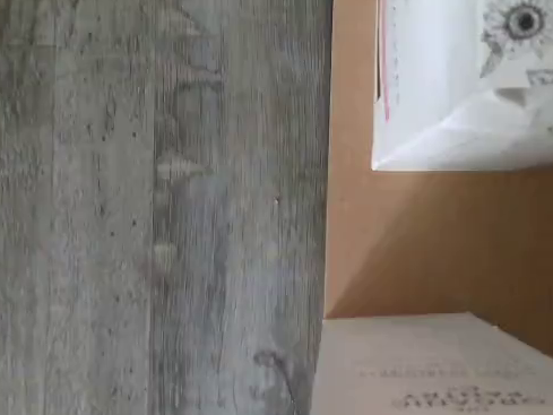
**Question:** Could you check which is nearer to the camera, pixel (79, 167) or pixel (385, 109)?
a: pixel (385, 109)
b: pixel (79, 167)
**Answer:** a

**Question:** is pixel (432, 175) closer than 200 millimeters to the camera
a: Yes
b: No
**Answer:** b

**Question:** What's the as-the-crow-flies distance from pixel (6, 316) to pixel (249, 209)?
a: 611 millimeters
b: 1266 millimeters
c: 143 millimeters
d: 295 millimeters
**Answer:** c

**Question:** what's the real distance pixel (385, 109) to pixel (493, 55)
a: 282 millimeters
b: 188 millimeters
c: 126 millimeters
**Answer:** c

